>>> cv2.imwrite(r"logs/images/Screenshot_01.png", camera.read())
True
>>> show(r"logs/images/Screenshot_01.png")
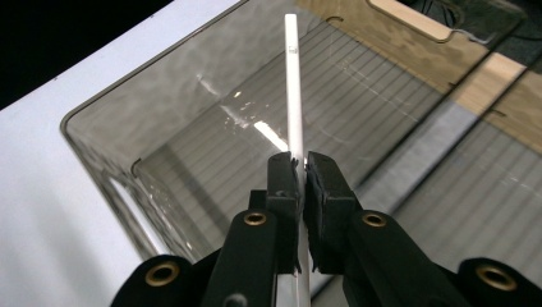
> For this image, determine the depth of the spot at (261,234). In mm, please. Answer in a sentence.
The distance between the lens and the spot at (261,234) is 64mm.
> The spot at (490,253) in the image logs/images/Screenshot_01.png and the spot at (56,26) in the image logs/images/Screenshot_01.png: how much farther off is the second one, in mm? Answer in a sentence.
Measured from the camera, the spot at (56,26) in the image logs/images/Screenshot_01.png sits behind the spot at (490,253) in the image logs/images/Screenshot_01.png by 125mm.
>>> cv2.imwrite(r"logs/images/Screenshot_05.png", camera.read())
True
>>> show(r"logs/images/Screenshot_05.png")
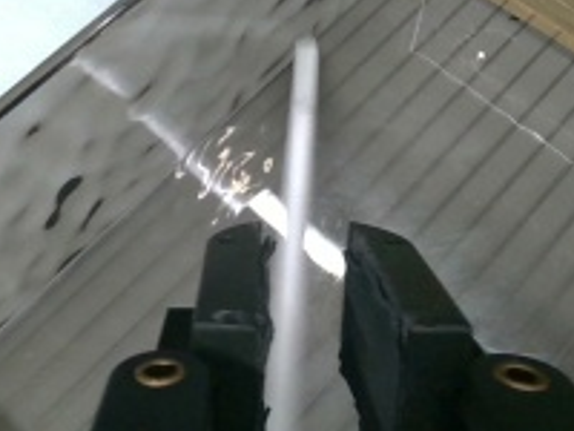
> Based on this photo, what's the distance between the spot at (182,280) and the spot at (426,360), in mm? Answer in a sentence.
The segment joining the spot at (182,280) and the spot at (426,360) has a length of 119mm.
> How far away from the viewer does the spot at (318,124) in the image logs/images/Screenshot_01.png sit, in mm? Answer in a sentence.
From where the picture was taken, the spot at (318,124) in the image logs/images/Screenshot_01.png is about 238mm away.
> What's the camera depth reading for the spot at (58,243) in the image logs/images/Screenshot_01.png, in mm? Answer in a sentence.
The spot at (58,243) in the image logs/images/Screenshot_01.png appears at a camera distance of 218mm.
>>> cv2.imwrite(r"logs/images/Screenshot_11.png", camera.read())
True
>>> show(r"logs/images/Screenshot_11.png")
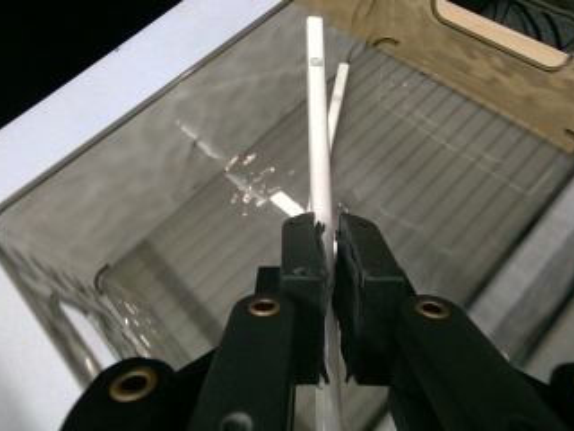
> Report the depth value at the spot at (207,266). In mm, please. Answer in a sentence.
Seen from the camera, the spot at (207,266) lies at a depth of 217mm.
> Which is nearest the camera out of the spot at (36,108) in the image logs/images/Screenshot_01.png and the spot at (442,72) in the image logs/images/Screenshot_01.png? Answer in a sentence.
From the camera's viewpoint, the closer of the spot at (36,108) in the image logs/images/Screenshot_01.png and the spot at (442,72) in the image logs/images/Screenshot_01.png is the spot at (442,72) in the image logs/images/Screenshot_01.png.
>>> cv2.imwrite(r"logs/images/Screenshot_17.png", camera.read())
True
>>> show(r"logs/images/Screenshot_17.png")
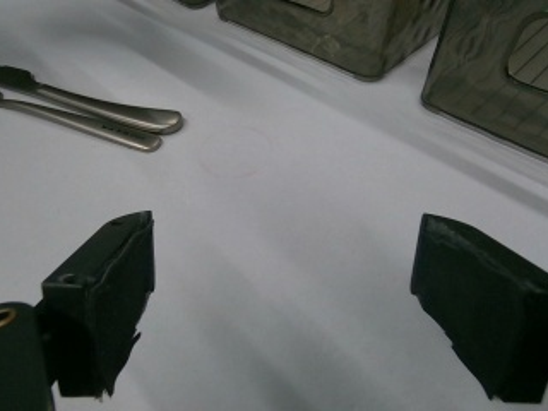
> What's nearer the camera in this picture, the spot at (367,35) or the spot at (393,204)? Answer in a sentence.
Of the two, the spot at (367,35) and the spot at (393,204), the one nearest the camera is the spot at (393,204).
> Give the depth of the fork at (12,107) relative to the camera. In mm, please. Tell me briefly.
The fork at (12,107) appears at a camera distance of 228mm.
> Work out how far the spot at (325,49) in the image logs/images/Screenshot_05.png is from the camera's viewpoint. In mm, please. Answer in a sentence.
The spot at (325,49) in the image logs/images/Screenshot_05.png is at a depth of 212mm.
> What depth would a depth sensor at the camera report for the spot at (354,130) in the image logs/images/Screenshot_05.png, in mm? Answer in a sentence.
The estimated depth of the spot at (354,130) in the image logs/images/Screenshot_05.png from the camera is 201mm.
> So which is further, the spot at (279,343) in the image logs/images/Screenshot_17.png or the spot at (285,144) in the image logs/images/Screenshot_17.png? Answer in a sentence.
Out of the spot at (279,343) in the image logs/images/Screenshot_17.png and the spot at (285,144) in the image logs/images/Screenshot_17.png, the one further from the camera is the spot at (285,144) in the image logs/images/Screenshot_17.png.
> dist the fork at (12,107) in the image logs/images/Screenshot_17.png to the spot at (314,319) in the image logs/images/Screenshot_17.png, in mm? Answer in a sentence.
The actual distance between the fork at (12,107) in the image logs/images/Screenshot_17.png and the spot at (314,319) in the image logs/images/Screenshot_17.png is close to 231mm.
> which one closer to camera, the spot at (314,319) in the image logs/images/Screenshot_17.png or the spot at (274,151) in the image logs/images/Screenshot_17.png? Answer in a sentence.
The spot at (314,319) in the image logs/images/Screenshot_17.png and the spot at (274,151) in the image logs/images/Screenshot_17.png differ in depth, and the closer of them is the spot at (314,319) in the image logs/images/Screenshot_17.png.
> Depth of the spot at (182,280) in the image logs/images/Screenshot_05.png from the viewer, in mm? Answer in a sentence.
The spot at (182,280) in the image logs/images/Screenshot_05.png is at a depth of 183mm.
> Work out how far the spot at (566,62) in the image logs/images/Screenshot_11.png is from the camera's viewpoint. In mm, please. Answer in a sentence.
The camera is separated from the spot at (566,62) in the image logs/images/Screenshot_11.png by 204mm.
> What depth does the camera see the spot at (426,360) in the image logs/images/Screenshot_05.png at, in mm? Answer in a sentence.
Along the camera's viewing axis, the spot at (426,360) in the image logs/images/Screenshot_05.png is 75mm out.
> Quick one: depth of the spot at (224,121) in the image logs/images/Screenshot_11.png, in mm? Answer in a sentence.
The spot at (224,121) in the image logs/images/Screenshot_11.png has a depth from the camera of 220mm.
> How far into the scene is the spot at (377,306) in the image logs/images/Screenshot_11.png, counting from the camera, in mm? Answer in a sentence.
The range from the camera to the spot at (377,306) in the image logs/images/Screenshot_11.png is 75mm.
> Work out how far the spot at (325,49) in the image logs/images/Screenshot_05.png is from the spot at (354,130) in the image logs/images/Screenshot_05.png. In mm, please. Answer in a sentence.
The segment joining the spot at (325,49) in the image logs/images/Screenshot_05.png and the spot at (354,130) in the image logs/images/Screenshot_05.png has a length of 32mm.
